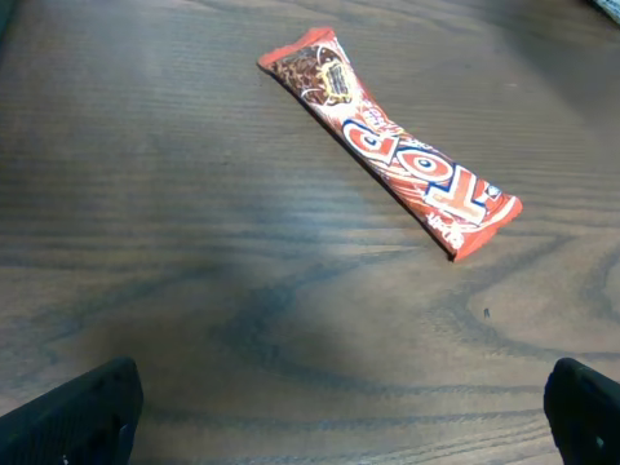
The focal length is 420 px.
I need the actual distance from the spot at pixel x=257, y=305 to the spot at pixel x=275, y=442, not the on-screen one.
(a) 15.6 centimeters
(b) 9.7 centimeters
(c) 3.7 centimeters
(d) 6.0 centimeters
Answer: d
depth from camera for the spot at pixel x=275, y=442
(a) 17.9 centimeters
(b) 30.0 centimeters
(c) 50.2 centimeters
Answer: a
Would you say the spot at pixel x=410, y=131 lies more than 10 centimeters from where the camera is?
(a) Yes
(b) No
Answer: a
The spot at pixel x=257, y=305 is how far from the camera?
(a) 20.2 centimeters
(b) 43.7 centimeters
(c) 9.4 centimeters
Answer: a
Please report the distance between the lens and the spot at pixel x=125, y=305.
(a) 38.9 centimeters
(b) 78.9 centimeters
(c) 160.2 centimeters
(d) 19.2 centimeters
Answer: d
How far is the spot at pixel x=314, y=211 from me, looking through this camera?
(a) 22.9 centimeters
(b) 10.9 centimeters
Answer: a
